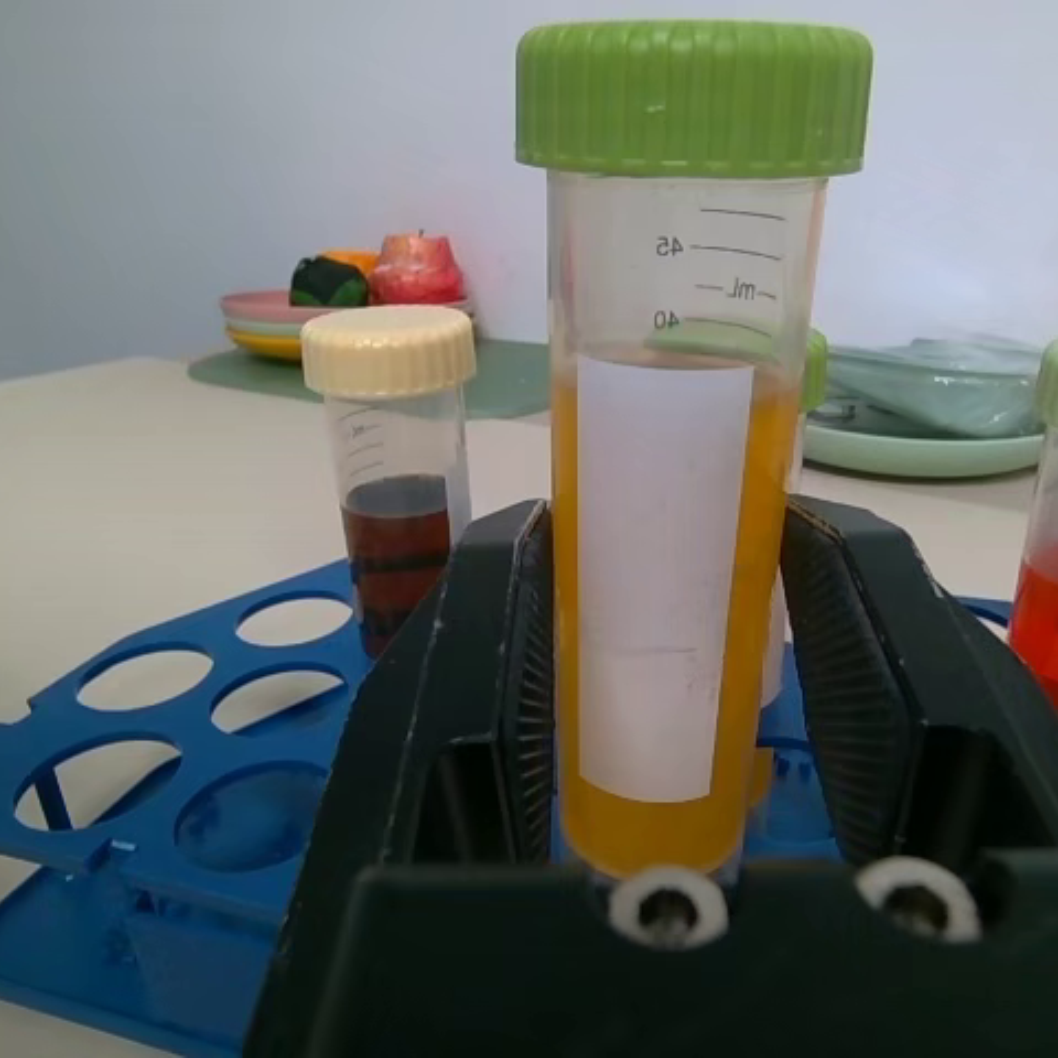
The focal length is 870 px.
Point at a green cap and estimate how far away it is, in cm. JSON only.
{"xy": [759, 100], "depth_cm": 7.2}
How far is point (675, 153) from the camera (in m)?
0.074
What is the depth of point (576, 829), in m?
0.116
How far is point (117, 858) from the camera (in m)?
0.135
